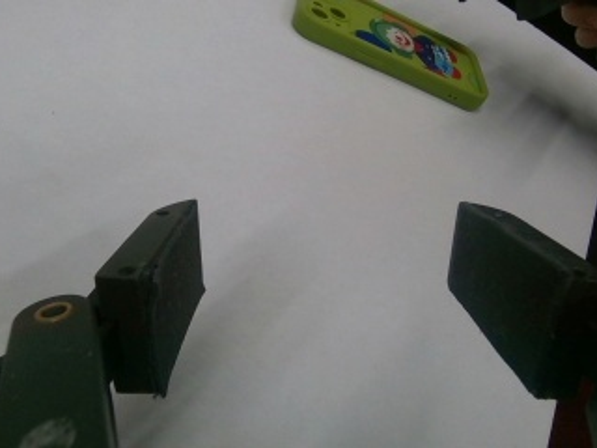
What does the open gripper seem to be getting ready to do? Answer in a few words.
Possibly pick up the phone case

Let me know the depth of pixel (396, 245).
19.4cm.

What distance is the case at (392, 49) from the camera at?
28.8cm.

is pixel (331, 419) further away than 29cm from cam
Return a boolean.
False

Looking at this photo, what's the depth of pixel (510, 75)?
37.0cm.

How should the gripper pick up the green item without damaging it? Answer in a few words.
Gently, by its side edges

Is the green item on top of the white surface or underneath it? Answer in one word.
On

